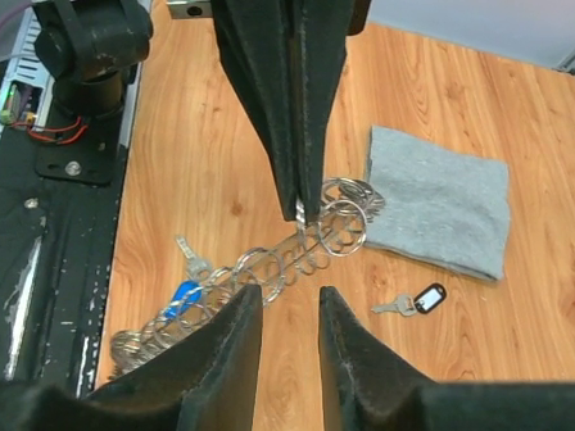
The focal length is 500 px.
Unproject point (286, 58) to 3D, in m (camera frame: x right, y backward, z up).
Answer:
(0.000, -0.157, 0.049)

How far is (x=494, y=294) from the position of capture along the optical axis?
1.899 ft

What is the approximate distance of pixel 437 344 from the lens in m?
0.53

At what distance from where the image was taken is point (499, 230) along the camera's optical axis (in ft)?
1.94

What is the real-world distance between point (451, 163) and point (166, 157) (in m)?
0.34

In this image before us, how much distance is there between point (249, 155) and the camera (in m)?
0.57

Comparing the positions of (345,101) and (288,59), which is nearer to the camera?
(288,59)

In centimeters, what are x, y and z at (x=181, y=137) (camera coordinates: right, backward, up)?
(-11.6, -55.7, 8.5)

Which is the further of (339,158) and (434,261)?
(339,158)

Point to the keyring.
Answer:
[263, 268]

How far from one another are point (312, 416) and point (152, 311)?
0.18 meters

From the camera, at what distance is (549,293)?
0.60 meters

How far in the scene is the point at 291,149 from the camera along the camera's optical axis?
16.9 cm

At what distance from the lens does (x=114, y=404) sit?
0.07 metres

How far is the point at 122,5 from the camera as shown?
1.395 feet

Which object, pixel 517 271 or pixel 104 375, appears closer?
pixel 104 375

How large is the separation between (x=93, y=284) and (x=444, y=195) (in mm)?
390

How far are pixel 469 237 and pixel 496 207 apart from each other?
6.4 centimetres
